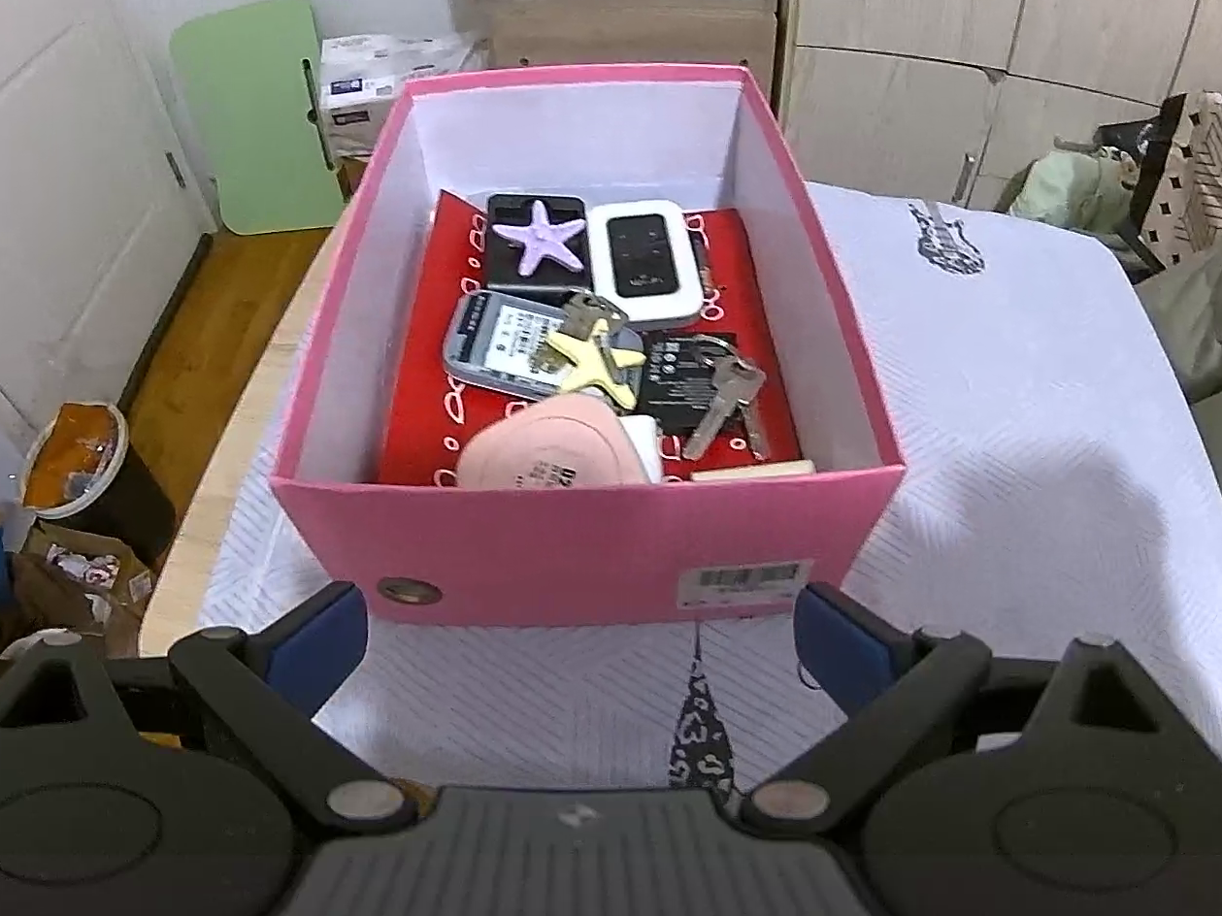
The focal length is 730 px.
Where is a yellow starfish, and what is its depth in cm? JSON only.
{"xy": [597, 369], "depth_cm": 34.2}
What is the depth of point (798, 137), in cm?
109.0
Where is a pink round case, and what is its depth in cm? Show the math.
Location: (546, 459)
Edge pixels: (463, 445), (631, 438)
Apparent span = sqrt((631 - 463)^2 + (445 - 438)^2) = 168 px
True span ≈ 6.7 cm
Distance = focal length * true span / apparent span = 730 * 6.7 / 168 = 29.1 cm
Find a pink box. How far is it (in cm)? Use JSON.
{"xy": [580, 546], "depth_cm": 23.4}
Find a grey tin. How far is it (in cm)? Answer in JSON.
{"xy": [498, 343], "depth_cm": 35.5}
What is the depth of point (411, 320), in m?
0.37
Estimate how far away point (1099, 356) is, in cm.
37.8
